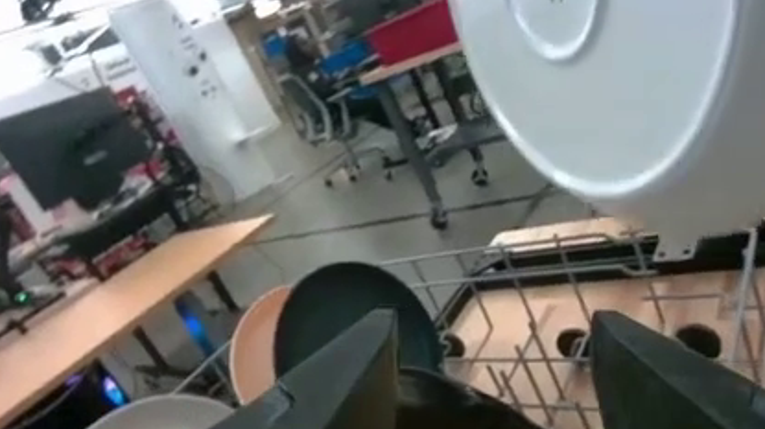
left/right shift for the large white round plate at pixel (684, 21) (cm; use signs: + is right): 6.4
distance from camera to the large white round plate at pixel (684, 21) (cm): 18.4
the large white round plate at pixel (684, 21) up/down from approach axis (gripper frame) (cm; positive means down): -5.3
